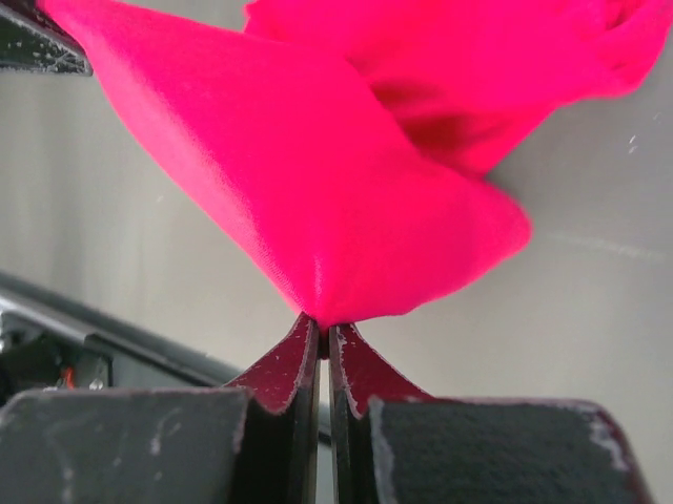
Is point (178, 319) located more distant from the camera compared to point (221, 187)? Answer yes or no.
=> Yes.
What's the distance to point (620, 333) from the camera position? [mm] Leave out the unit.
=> 250
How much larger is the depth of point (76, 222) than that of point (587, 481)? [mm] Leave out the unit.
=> 411
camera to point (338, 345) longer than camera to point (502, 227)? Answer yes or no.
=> No.
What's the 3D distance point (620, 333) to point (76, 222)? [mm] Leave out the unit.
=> 501
